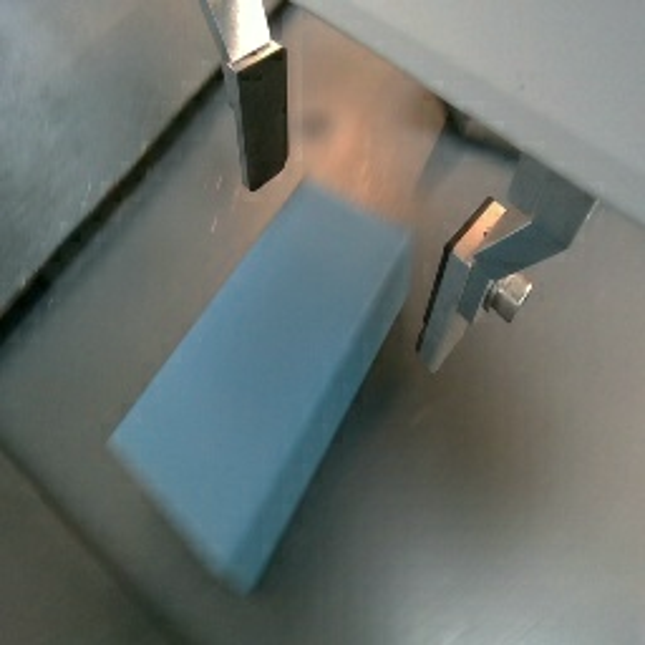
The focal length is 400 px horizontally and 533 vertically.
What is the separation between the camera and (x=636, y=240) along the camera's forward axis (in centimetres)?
17.0

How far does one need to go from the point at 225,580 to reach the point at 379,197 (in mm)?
142

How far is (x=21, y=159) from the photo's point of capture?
0.597 ft

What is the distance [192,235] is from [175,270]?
1.8 cm

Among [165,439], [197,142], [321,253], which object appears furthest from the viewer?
[197,142]

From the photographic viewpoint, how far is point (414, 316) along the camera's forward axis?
16.3 centimetres

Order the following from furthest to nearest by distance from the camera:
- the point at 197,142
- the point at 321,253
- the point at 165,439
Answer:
the point at 197,142, the point at 321,253, the point at 165,439

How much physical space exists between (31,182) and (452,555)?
0.214 meters

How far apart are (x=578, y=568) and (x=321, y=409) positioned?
8.6 centimetres

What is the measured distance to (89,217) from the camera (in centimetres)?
19.7

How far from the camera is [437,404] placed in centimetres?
14.5

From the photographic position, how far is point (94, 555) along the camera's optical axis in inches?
4.98

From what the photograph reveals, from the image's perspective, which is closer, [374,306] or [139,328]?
[374,306]

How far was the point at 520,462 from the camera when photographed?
5.25 inches

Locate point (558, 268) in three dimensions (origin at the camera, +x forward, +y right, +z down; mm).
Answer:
(167, 104, -18)

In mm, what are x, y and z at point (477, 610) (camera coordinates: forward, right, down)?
(116, 48, 64)

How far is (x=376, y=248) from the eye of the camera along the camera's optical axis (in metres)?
0.139

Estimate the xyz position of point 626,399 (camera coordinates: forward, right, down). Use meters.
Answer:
(0.140, 0.111, 0.020)

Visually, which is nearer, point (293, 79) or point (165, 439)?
point (165, 439)

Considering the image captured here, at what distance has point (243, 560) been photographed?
0.105m

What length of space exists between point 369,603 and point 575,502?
0.071 meters

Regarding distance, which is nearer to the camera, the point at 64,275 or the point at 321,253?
the point at 321,253

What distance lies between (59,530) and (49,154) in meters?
0.135
